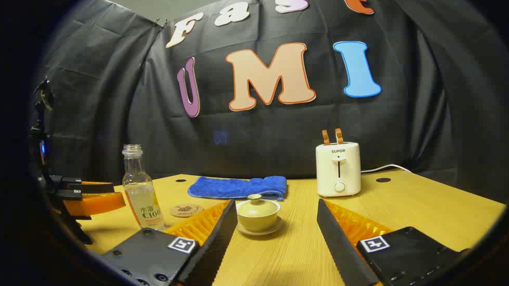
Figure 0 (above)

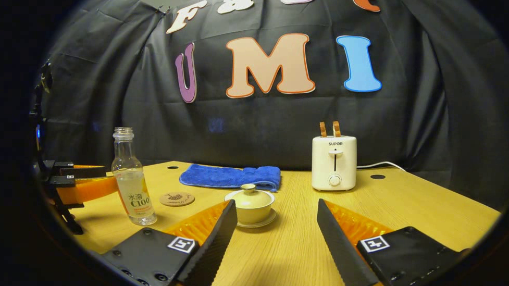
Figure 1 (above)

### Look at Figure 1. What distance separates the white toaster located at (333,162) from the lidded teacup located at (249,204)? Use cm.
26.9 centimetres

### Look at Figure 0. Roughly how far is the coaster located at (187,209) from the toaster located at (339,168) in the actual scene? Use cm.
44.3 centimetres

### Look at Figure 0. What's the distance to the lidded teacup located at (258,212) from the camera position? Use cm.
27.0 centimetres

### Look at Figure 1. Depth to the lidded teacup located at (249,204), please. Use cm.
26.1 centimetres

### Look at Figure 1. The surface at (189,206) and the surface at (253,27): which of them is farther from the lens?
the surface at (253,27)

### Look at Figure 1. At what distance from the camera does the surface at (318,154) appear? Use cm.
43.8 centimetres

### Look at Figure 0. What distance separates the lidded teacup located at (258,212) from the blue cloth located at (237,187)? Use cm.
29.6 centimetres

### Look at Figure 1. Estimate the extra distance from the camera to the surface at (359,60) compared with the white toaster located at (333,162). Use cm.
10.4 centimetres

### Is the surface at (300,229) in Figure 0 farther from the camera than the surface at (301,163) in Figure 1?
no

